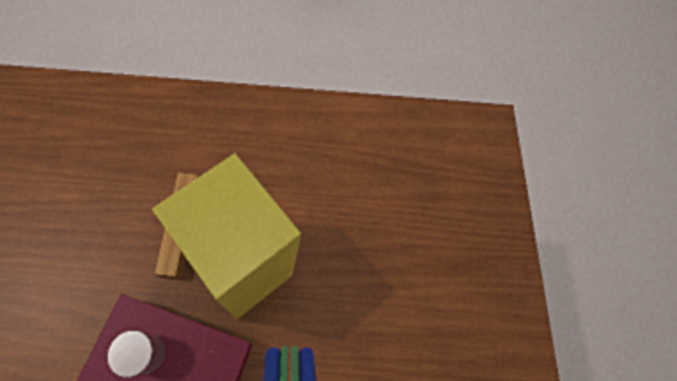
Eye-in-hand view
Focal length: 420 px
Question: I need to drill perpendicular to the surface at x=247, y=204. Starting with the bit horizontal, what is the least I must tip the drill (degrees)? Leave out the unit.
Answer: 90

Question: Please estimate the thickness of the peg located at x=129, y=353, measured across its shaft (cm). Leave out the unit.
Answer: 3.4

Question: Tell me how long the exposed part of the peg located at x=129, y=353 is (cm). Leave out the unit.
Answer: 4.7

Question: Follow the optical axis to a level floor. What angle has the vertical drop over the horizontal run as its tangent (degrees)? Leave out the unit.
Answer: 67

